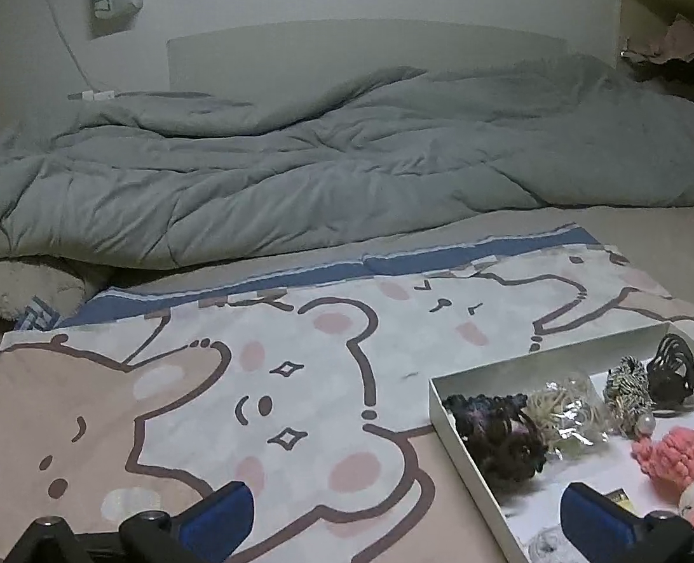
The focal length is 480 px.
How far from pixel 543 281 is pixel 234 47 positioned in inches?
39.15

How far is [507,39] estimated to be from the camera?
1.26m

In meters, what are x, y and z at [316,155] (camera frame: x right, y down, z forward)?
(-0.065, -0.259, 0.945)

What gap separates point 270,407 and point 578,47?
1.52m

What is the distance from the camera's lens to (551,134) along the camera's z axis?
1.01 metres

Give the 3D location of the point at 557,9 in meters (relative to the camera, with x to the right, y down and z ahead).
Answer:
(0.627, -0.925, 1.251)

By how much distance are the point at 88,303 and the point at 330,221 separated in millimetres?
423

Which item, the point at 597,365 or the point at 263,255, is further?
the point at 263,255

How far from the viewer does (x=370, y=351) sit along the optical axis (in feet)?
1.74

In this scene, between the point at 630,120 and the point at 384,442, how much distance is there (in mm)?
1116

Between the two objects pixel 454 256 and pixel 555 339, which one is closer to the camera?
pixel 555 339

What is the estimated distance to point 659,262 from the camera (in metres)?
0.71

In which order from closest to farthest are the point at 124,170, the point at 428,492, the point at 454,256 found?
the point at 428,492 < the point at 454,256 < the point at 124,170

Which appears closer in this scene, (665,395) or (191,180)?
(665,395)

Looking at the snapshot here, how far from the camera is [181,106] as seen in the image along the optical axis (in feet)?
3.39

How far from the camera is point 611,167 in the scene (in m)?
0.94

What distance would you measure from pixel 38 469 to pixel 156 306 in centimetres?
29.2

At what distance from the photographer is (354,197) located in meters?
0.84

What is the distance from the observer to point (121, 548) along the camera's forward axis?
81mm

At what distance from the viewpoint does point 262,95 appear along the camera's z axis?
1199 millimetres

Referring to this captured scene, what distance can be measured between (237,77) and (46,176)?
635 mm

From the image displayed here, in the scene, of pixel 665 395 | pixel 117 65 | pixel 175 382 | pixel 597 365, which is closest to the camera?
pixel 665 395

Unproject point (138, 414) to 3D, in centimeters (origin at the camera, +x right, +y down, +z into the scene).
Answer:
(-23.2, 13.4, 47.0)
